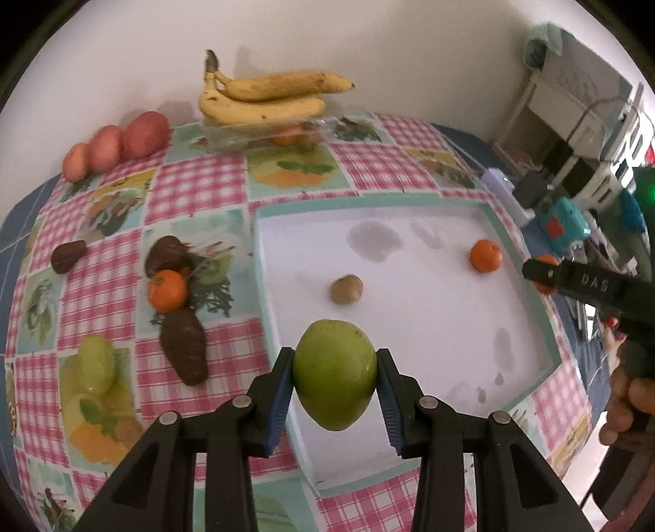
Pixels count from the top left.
camera-to-pixel (261,271) distance ... 196 mm.
more distant: pixel (271,257) or pixel (509,285) ... Pixel (509,285).
pixel (241,100) depth value ... 246 mm.
pixel (239,327) observed depth ... 191 mm.
viewer distance to pixel (502,190) ... 333 mm.
